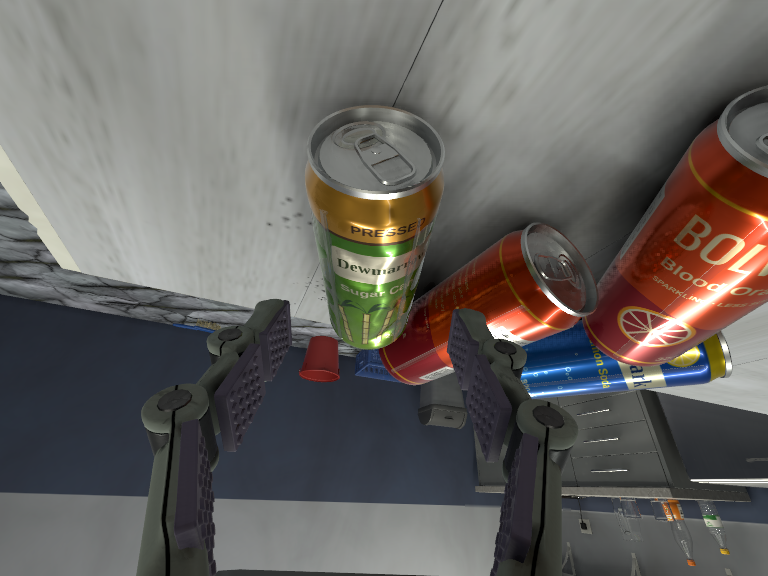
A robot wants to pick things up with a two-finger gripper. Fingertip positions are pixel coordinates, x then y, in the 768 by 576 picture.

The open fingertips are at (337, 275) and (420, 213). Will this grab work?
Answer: No

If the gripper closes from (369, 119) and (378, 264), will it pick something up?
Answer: No

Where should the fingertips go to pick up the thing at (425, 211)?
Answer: [[306, 244], [439, 253]]

